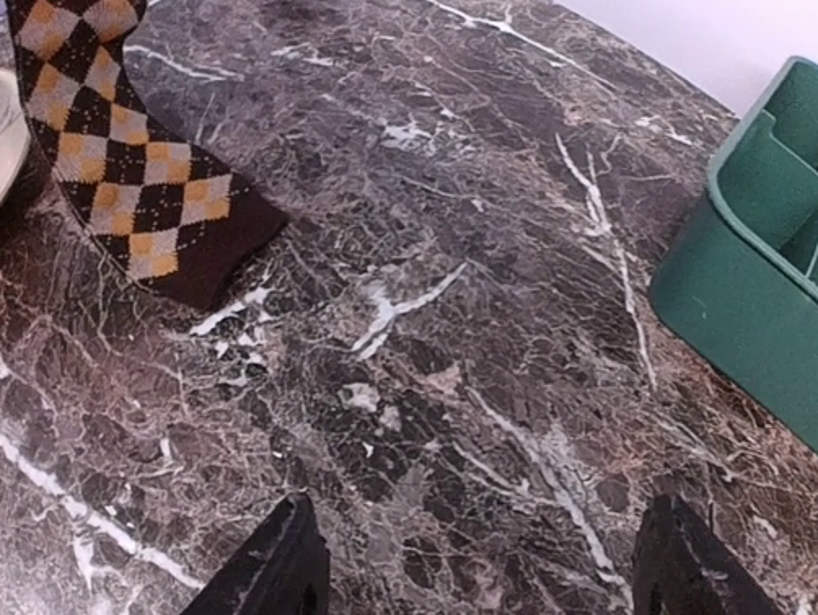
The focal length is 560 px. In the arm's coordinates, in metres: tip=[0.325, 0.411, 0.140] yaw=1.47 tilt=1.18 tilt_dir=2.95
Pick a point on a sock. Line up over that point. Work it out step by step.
Sock: at (162, 206)
Going straight down, the gripper lands at: (402, 595)
Error right in the picture: about -0.124 m
Error up in the picture: about 0.146 m
Picture right, in the arm's axes = (cos(yaw), sin(yaw)) = (cos(1.47), sin(1.47)) = (0.101, 0.995)
Picture up, in the arm's axes = (-sin(yaw), cos(yaw)) = (-0.995, 0.101)
Move = error right * picture right + error up * picture up = -0.124 * (0.101, 0.995) + 0.146 * (-0.995, 0.101) = (-0.158, -0.109) m
New position = tip + move = (0.325, 0.411) + (-0.158, -0.109) = (0.167, 0.302) m
Distance to move = sqrt((-0.158)^2 + (-0.109)^2) = 0.192 m
Lined up already (within 0.02 m)? 0.192 >= 0.02, so no
